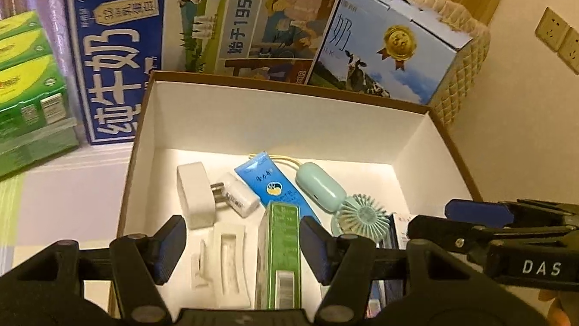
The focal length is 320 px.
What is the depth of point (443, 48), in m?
0.318
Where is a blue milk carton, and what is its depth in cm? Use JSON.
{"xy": [192, 6], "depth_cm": 27.8}
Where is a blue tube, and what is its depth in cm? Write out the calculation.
Position in the image: (259, 172)
Opposite edges: (265, 205), (292, 183)
Span in the image = √((292 − 265)² + (205 − 183)²) = 35 px
Actual span ≈ 4.2 cm
Depth = focal length × actual span / span in the image = 320 × 4.2 / 35 = 38.4 cm
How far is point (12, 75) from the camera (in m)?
0.293
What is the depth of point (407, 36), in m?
0.350
